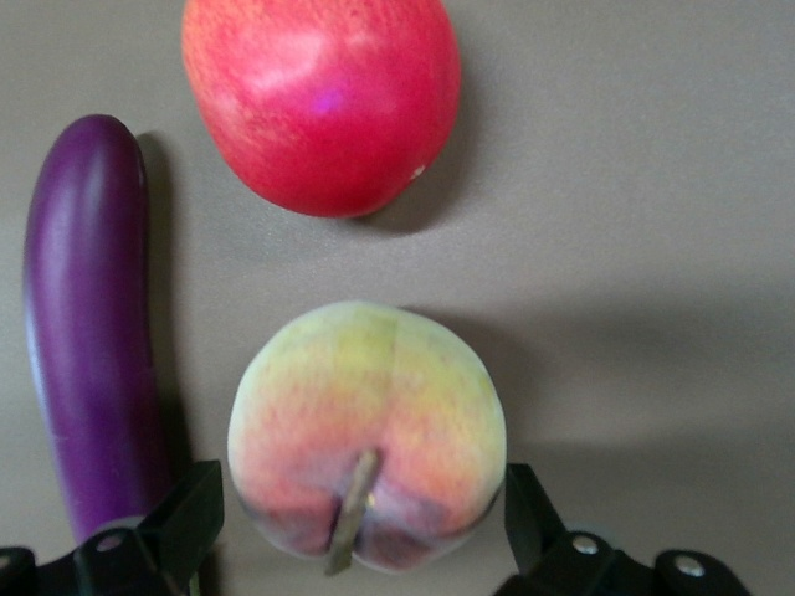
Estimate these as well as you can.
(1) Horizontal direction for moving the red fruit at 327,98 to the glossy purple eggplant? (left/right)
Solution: left
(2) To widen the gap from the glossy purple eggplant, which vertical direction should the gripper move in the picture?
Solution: down
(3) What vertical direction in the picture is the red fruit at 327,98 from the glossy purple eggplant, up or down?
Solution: up
